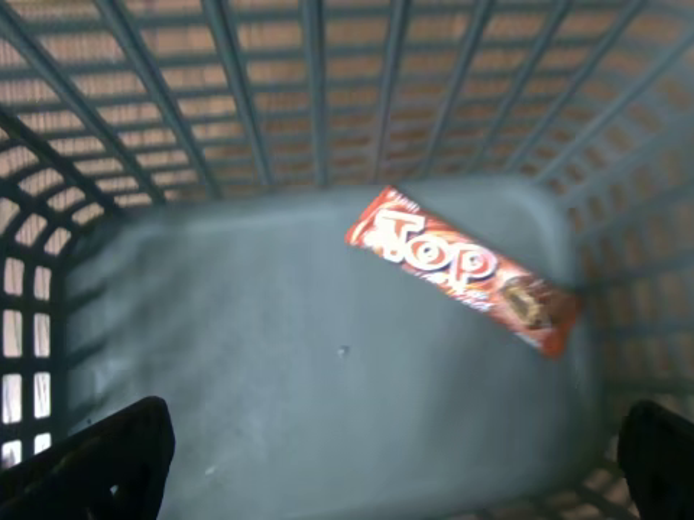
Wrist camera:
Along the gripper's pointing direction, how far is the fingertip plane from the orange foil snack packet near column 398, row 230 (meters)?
0.234
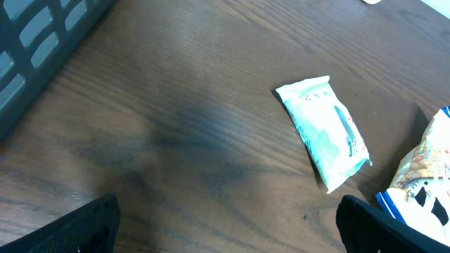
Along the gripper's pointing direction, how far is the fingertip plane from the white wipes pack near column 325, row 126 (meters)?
0.149
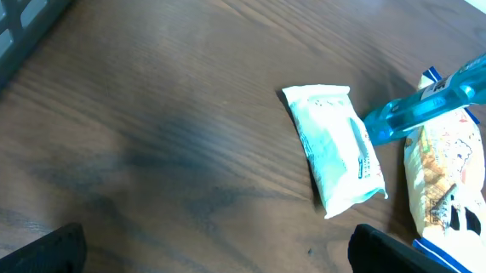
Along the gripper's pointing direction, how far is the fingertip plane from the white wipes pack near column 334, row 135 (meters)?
0.147
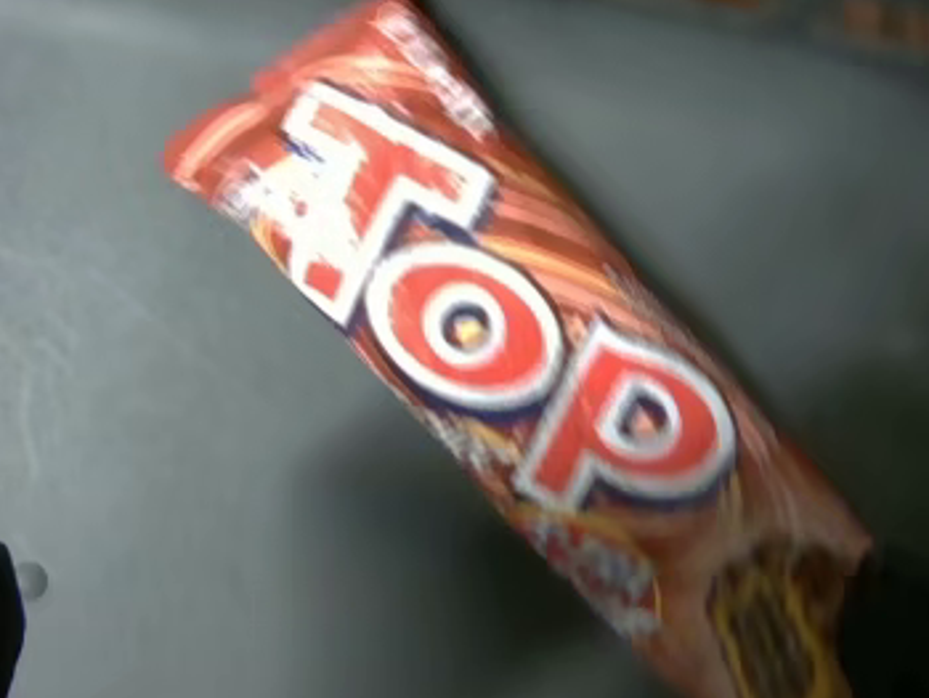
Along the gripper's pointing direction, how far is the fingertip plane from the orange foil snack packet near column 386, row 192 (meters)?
0.059
